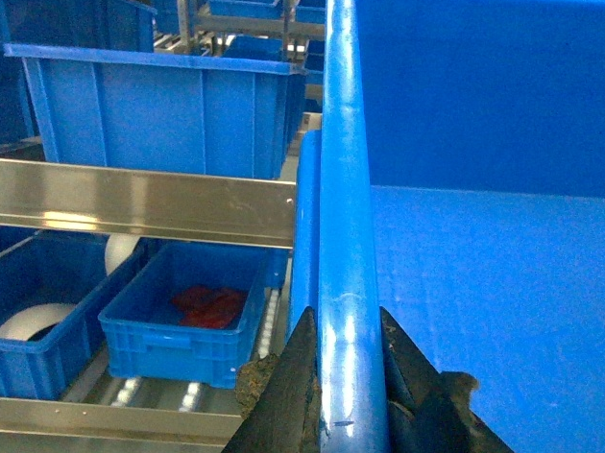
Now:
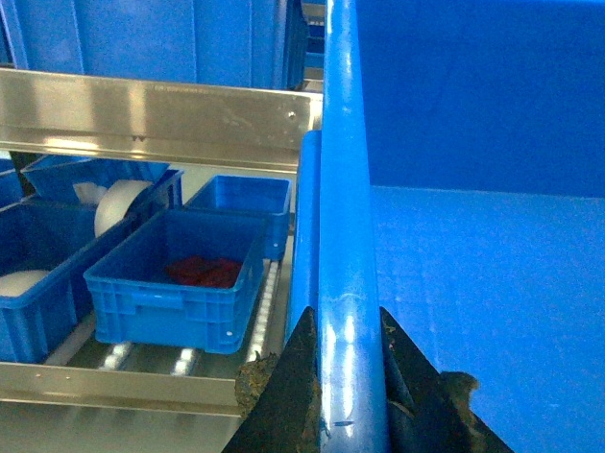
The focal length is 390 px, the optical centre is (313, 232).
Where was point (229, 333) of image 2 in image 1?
[232, 369]
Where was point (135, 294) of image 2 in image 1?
[146, 335]
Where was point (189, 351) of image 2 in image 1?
[196, 385]
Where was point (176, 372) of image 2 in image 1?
[183, 407]
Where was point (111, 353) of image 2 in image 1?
[123, 387]
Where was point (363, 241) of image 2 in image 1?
moved
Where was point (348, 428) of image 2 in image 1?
moved
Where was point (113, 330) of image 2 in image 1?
[125, 366]
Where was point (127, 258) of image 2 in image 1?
[136, 295]
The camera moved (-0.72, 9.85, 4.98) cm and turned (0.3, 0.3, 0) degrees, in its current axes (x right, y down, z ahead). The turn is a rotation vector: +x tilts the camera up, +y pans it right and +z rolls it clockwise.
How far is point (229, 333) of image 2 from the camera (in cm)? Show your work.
Same point in image 1: (232, 369)
Lens distortion: small
With the camera's turn undone = (232, 369) rotated by (-0.3, -0.3, 0) degrees = (230, 371)
Parallax in y = 371 - 333 = 38 px
Pixels from centre = 371 - 232 = 139 px
Depth = (focal length * move down - pixels from centre * move ahead) / parallax = (390 * 9.85 - 139 * 4.98) / 38 = (3841.5 - 692.22) / 38 = 3149.28 / 38 = 82.9 cm
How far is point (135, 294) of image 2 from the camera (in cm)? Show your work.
Same point in image 1: (146, 335)
Lens distortion: small
With the camera's turn undone = (146, 335) rotated by (-0.3, -0.3, 0) degrees = (143, 337)
Parallax in y = 337 - 294 = 43 px
Pixels from centre = 337 - 232 = 105 px
Depth = (focal length * move down - pixels from centre * move ahead) / parallax = (390 * 9.85 - 105 * 4.98) / 43 = (3841.5 - 522.9) / 43 = 3318.6 / 43 = 77.2 cm
